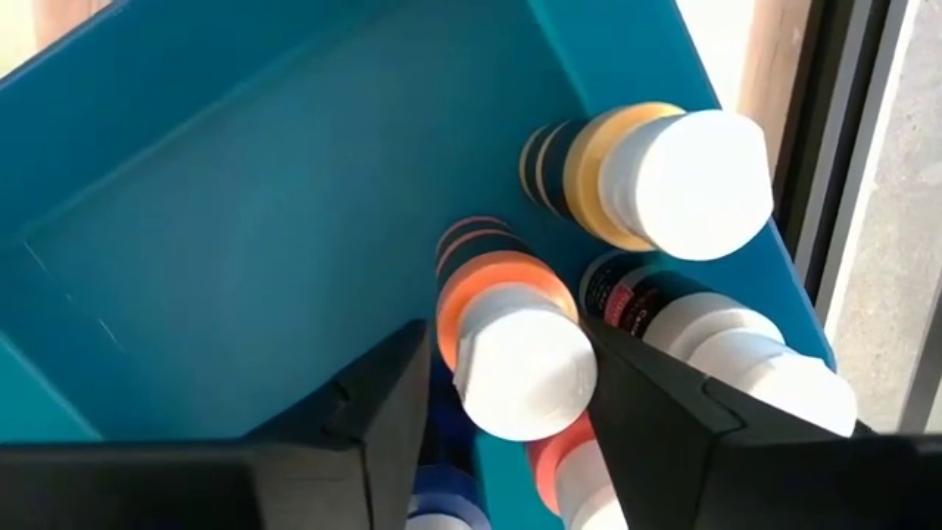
<question>Self-check: in my camera frame, up or down to aim at the blue tray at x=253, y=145?</question>
<answer>Up.</answer>
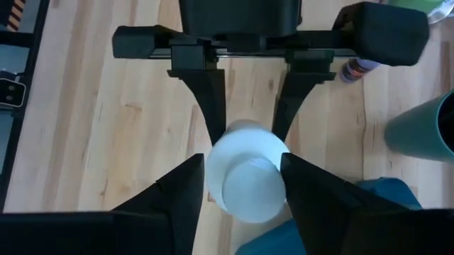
<question>Self-check: in my camera frame, up or down to aim at the small purple bottle?</question>
<answer>Up.</answer>
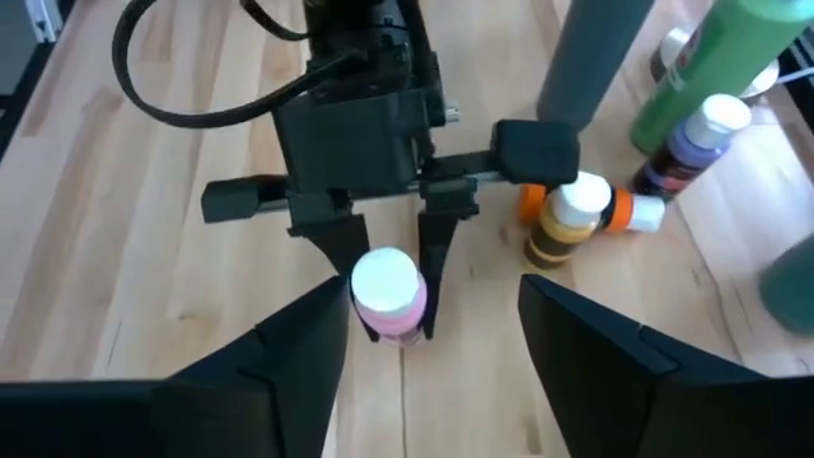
<question>Self-check: in my camera frame, up or down to aim at the cap at x=721, y=116?</question>
<answer>Up.</answer>
